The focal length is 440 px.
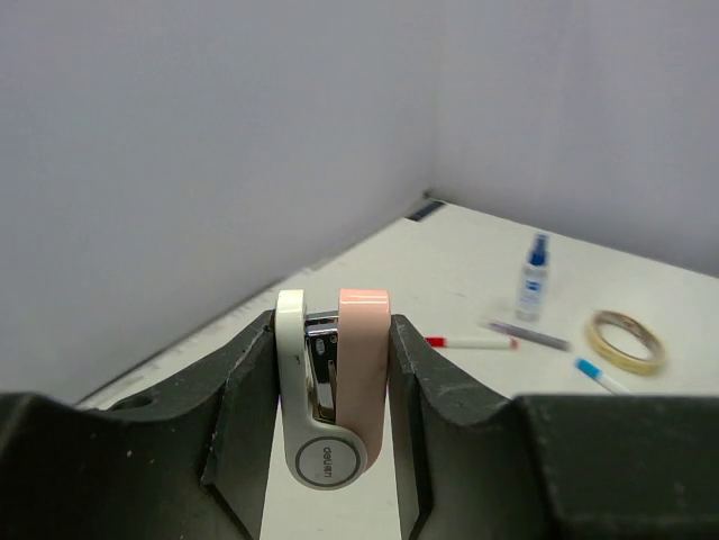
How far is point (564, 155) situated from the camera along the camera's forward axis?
2.657 feet

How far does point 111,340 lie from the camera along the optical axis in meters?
0.581

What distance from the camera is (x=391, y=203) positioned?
3.078 ft

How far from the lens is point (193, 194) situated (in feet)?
1.932

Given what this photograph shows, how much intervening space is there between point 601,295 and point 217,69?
627mm

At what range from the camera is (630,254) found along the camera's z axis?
2.458 feet

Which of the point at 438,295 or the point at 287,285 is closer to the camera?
the point at 438,295

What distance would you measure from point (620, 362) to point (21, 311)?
705 mm

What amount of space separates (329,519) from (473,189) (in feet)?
2.471

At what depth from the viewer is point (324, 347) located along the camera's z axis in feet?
0.432

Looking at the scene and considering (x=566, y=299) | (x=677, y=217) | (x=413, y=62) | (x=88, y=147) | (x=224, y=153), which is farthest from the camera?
(x=413, y=62)

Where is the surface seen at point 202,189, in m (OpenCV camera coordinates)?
(-0.201, -0.115, 0.597)

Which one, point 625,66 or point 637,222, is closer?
point 625,66

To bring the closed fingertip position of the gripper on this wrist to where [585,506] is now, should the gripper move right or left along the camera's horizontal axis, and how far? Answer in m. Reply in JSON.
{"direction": "right", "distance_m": 0.023}

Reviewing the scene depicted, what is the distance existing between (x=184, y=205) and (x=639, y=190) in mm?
740

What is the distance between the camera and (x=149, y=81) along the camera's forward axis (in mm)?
493

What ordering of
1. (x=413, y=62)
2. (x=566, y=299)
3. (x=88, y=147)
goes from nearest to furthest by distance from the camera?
(x=88, y=147), (x=566, y=299), (x=413, y=62)

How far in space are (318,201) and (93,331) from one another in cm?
39.9

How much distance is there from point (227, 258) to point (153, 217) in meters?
0.137

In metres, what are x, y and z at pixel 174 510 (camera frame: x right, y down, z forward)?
(-0.028, 0.037, 0.068)

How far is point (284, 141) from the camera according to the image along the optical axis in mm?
670

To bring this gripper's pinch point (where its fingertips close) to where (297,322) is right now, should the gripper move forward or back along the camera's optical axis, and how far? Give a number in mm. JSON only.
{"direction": "back", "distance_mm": 23}

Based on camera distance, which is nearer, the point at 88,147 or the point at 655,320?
the point at 88,147

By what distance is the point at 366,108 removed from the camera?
77.6 cm

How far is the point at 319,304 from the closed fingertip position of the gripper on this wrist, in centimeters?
53.8

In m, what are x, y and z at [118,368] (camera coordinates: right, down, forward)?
(-0.320, 0.129, 0.602)

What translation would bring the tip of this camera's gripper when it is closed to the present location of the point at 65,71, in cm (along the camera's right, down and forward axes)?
(-27.6, -21.7, 28.1)
